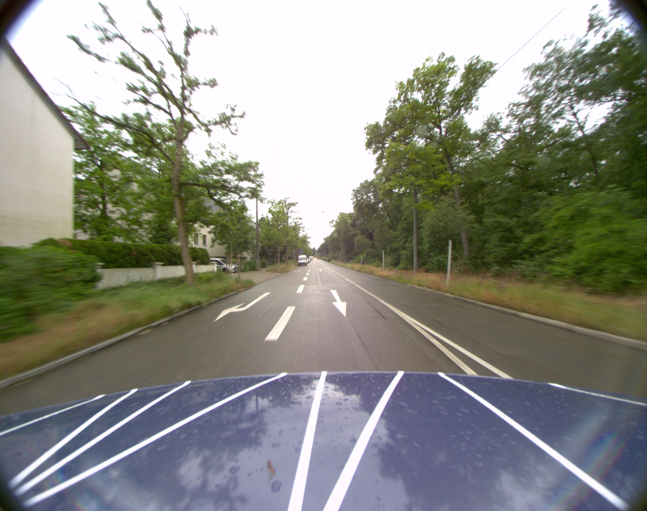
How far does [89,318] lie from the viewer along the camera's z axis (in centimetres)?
502

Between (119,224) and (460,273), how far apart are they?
3009 cm

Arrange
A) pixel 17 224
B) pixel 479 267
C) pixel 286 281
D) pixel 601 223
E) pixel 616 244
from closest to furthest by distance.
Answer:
1. pixel 616 244
2. pixel 601 223
3. pixel 17 224
4. pixel 286 281
5. pixel 479 267

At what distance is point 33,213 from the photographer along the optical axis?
10470mm

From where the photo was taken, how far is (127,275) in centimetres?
1098

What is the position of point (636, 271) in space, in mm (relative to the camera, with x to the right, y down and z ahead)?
(11216, 487, 8182)

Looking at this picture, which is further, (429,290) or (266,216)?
(266,216)

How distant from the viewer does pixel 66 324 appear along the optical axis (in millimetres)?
4756

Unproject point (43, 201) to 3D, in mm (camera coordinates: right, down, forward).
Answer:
(-13408, -2694, 10836)

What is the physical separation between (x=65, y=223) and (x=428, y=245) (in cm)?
2658

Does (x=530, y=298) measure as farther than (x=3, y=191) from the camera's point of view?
No

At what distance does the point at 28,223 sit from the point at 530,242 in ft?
81.0

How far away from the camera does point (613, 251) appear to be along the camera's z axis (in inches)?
331

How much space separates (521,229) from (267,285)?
16231 mm

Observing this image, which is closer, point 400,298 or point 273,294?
point 400,298

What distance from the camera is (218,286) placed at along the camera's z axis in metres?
10.7

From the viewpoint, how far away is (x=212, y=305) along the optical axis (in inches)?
320

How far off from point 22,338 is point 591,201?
64.8 ft

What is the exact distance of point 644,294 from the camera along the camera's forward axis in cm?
780

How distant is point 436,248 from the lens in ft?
86.4

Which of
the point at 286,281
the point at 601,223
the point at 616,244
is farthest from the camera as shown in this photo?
the point at 286,281

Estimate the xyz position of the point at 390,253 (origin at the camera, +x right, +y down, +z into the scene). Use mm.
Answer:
(10771, -698, 37576)

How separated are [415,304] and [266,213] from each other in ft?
83.5
